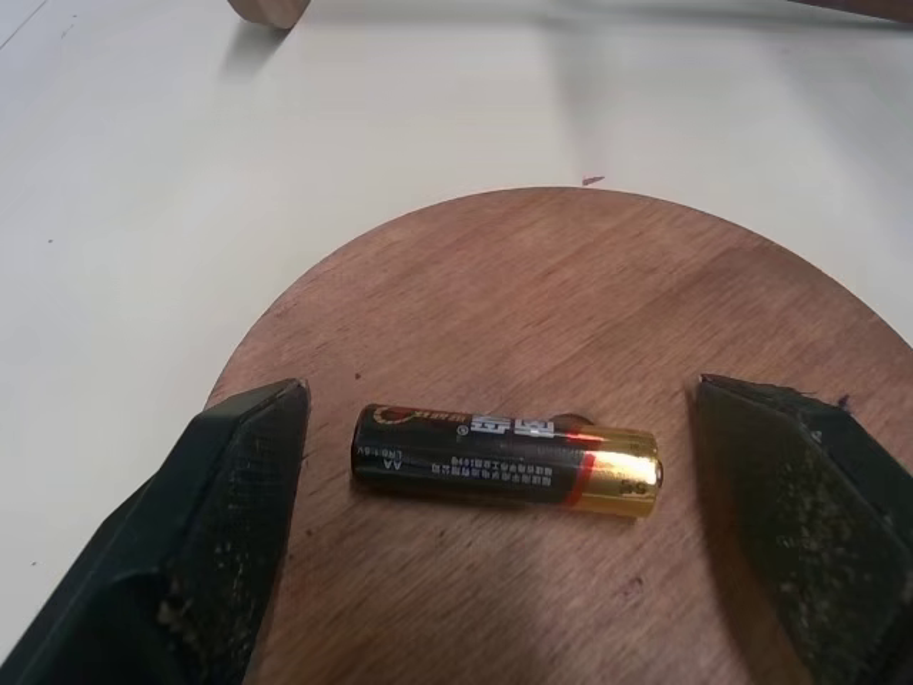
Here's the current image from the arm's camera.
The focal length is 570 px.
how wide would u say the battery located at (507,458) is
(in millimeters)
About 13 millimeters across.
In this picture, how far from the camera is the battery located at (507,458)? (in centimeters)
I'd estimate 8.7 centimeters.
